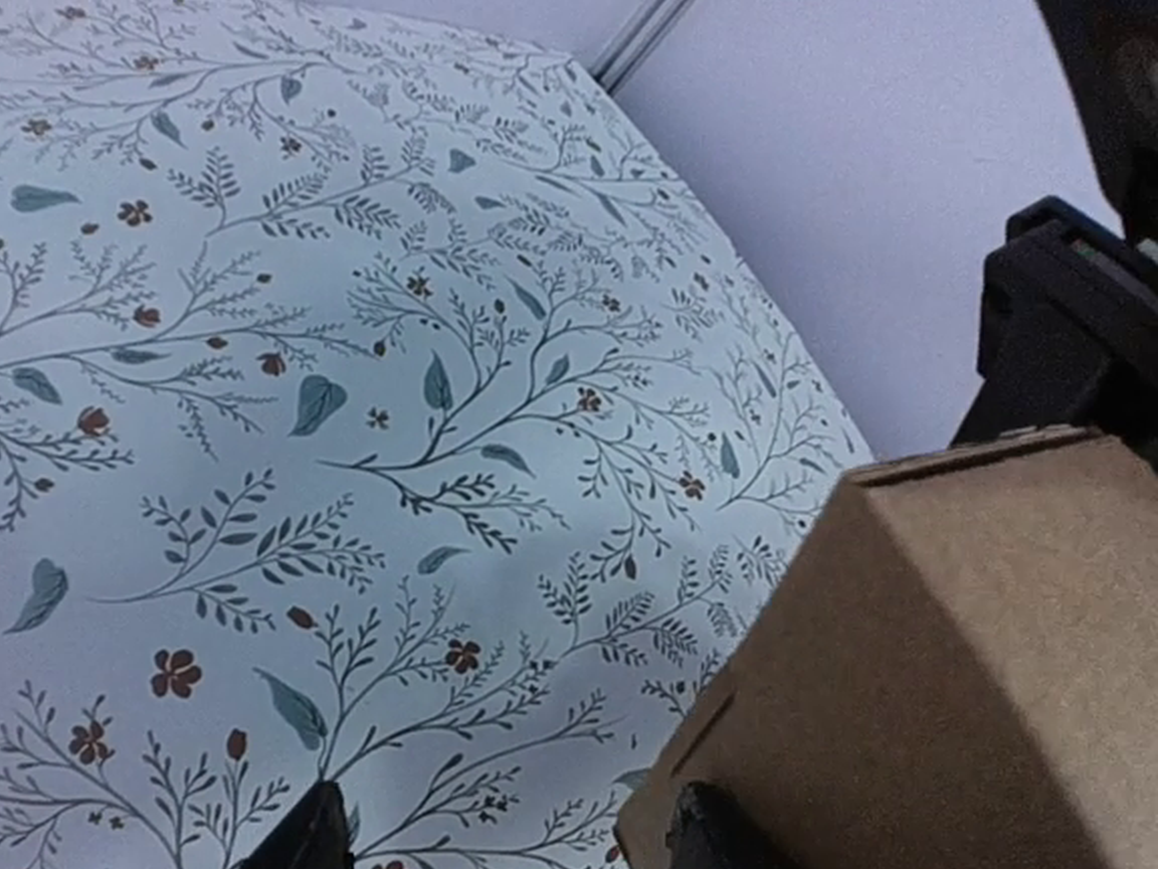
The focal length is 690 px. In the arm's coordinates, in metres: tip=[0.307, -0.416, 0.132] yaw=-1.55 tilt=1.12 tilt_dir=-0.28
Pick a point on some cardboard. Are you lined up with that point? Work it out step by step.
Cardboard: at (931, 717)
Going straight down, the gripper lands at: (511, 822)
Error right in the picture ~ 0.005 m
Error up in the picture ~ 0.002 m
Picture right, in the arm's axes = (cos(yaw), sin(yaw)) = (cos(-1.55), sin(-1.55)) = (0.021, -1.000)
Picture up, in the arm's axes = (-sin(yaw), cos(yaw)) = (1.000, 0.021)
Move = error right * picture right + error up * picture up = 0.005 * (0.021, -1.000) + 0.002 * (1.000, 0.021) = (0.002, -0.005) m
Goal = tip + move = (0.307, -0.416) + (0.002, -0.005) = (0.309, -0.421) m
Distance to move = sqrt(0.002**2 + (-0.005)**2) = 0.005 m
Lined up (within 0.02 m)? 0.005 < 0.02, so yes
